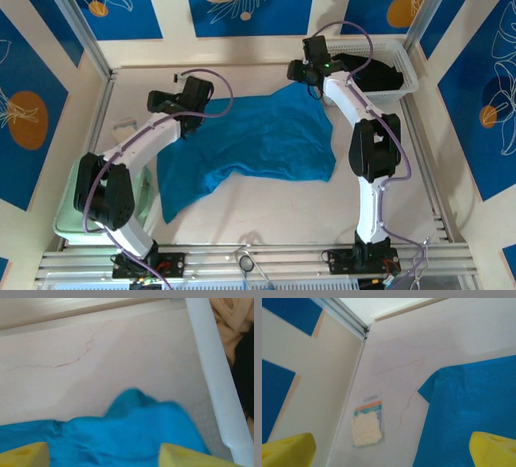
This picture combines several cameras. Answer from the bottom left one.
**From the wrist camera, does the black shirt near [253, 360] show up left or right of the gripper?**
Right for the black shirt near [253, 360].

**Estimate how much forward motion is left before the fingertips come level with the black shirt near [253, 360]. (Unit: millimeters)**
Approximately 116mm.

